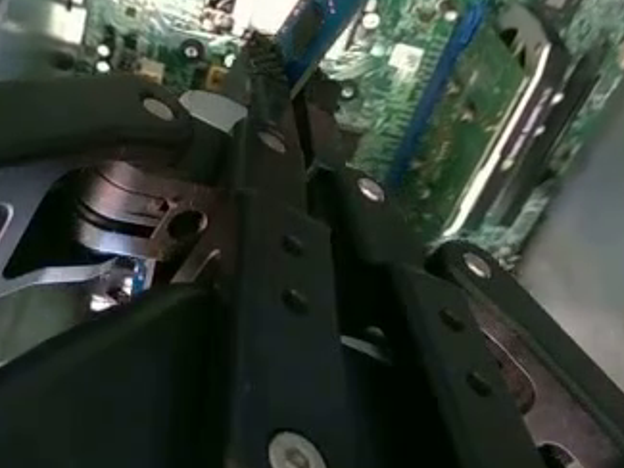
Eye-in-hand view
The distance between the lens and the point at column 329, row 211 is 12.4 centimeters.
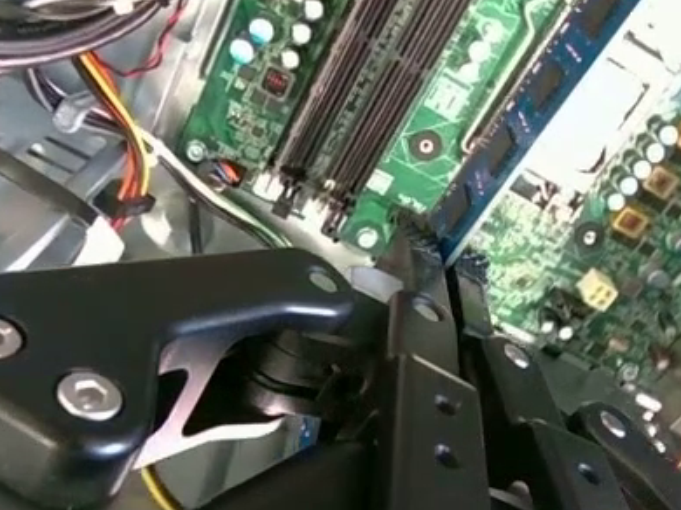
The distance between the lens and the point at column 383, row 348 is 11.0 centimeters.
